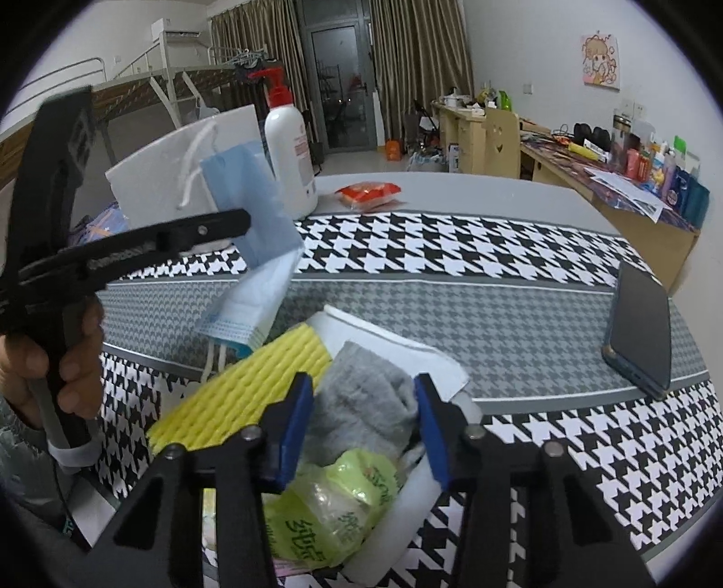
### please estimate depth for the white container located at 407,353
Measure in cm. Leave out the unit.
17.4

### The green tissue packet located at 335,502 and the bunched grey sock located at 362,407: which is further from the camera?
bunched grey sock

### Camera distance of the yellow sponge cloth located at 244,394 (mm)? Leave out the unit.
133

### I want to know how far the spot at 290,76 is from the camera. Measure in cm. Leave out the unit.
255.1

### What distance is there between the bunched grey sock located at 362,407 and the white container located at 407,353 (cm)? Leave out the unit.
7.0

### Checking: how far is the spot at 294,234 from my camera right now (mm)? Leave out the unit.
187

